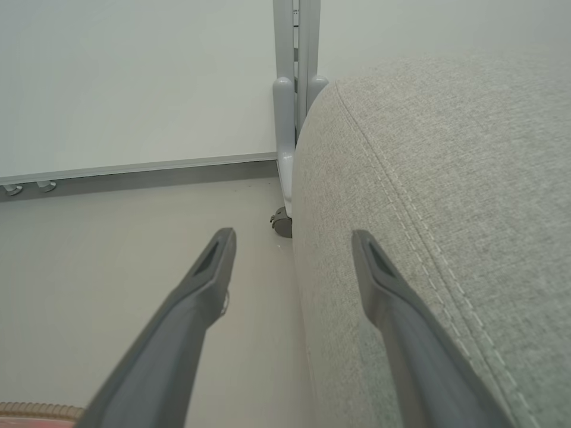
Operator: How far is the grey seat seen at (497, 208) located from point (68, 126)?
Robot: 70.3 cm
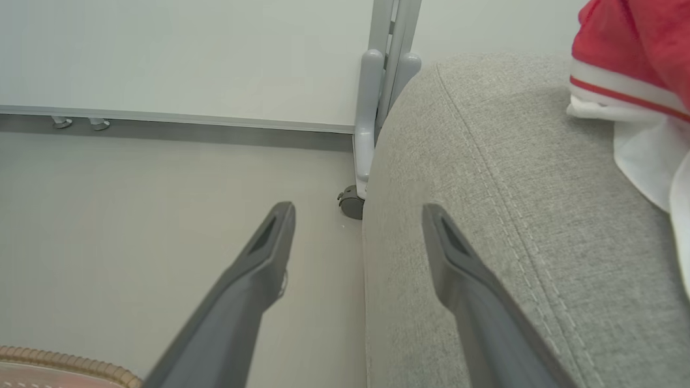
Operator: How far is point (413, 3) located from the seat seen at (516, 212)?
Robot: 48.3 cm
